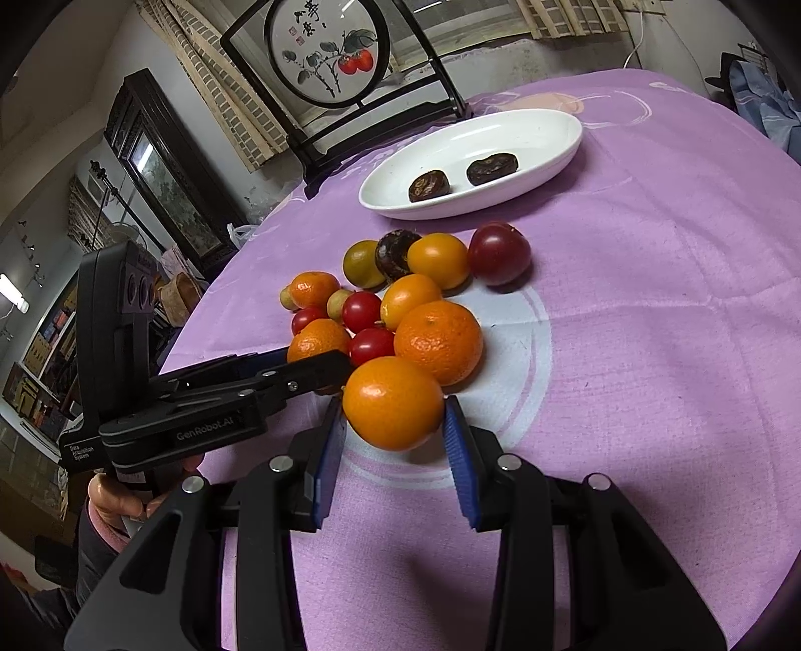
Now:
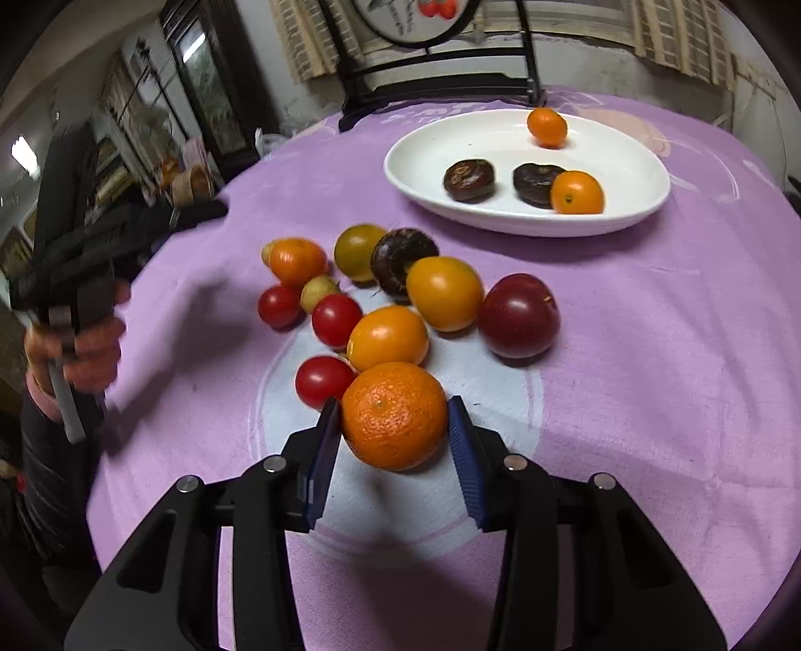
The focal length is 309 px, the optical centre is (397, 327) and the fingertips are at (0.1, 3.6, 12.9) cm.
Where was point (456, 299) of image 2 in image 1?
[449, 257]
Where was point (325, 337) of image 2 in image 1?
[358, 325]
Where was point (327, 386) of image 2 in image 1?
[375, 349]
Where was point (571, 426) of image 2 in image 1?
[571, 307]
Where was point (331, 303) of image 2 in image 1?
[355, 299]
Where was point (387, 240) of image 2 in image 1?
[383, 241]
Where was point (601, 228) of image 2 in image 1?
[538, 178]
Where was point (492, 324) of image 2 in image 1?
[480, 263]
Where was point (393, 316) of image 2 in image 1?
[407, 281]
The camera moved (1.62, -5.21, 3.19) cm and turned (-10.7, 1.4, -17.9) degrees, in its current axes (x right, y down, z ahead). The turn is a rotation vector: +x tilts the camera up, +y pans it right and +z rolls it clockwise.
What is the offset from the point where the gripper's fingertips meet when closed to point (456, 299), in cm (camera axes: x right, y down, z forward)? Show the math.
Same point in image 1: (449, 257)
Lens distortion: small
Without the rotation = (449, 257) rotated by (10.7, -1.4, 17.9) degrees = (473, 214)
Disparity in y = 214 − 299 = -85 px
Pixels from centre = 214 − 327 = -113 px
Depth = (focal length × move down − pixels from centre × move ahead) / disparity = (309 × (-5.21) − (-113) × 3.19) / (-85) = (-1609.89 − (-360.47)) / (-85) = -1249.42 / (-85) = 14.7 cm
Right of the camera = (x − centre x) × depth / focal length = (456 − 397) × 14.7 / 309 = 2.8 cm
Down from the camera = (y − centre y) × depth / focal length = (299 − 327) × 14.7 / 309 = -1.3 cm
Offset = (right, down, depth) − fingertips = (2.8, -1.3, 14.7) − (0.1, 3.6, 12.9) = (2.7, -4.9, 1.8) cm
Between the fingers? no
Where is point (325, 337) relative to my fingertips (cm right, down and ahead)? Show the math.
Same point in image 1: (358, 325)
Lens distortion: small
Without the rotation = (358, 325) rotated by (10.7, -1.4, 17.9) degrees = (361, 254)
Disparity in y = 254 − 337 = -83 px
Pixels from centre = 254 − 327 = -73 px
Depth = (focal length × move down − pixels from centre × move ahead) / disparity = (309 × (-5.21) − (-73) × 3.19) / (-83) = (-1609.89 − (-232.87)) / (-83) = -1377.02 / (-83) = 16.6 cm
Right of the camera = (x − centre x) × depth / focal length = (325 − 397) × 16.6 / 309 = -3.9 cm
Down from the camera = (y − centre y) × depth / focal length = (337 − 327) × 16.6 / 309 = 0.5 cm
Offset = (right, down, depth) − fingertips = (-3.9, 0.5, 16.6) − (0.1, 3.6, 12.9) = (-4.0, -3.1, 3.7) cm
Between the fingers? no
